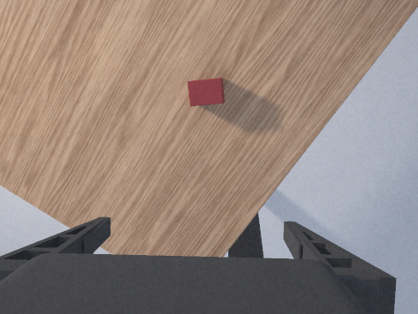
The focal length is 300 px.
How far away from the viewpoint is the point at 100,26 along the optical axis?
1.478 feet

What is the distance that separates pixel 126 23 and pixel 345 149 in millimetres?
1114

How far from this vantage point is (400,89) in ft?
3.881

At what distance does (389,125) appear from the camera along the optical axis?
1.228 metres

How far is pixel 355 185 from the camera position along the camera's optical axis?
4.311 ft

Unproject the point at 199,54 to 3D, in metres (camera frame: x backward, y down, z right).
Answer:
(-0.446, -0.157, -0.014)

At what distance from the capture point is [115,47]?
0.456 m

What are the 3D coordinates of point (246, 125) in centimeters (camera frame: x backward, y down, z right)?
(-46.8, -4.9, 6.0)

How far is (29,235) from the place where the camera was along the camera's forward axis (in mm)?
1565

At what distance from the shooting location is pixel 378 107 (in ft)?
3.975

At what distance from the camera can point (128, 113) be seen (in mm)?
483

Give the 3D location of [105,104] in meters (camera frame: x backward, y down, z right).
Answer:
(-0.483, -0.086, -0.168)

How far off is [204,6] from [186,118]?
0.555 feet

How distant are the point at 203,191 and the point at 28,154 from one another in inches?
12.20

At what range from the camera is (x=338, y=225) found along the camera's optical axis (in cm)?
137.4

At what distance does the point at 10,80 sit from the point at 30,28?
0.304ft

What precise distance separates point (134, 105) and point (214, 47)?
15.7 cm
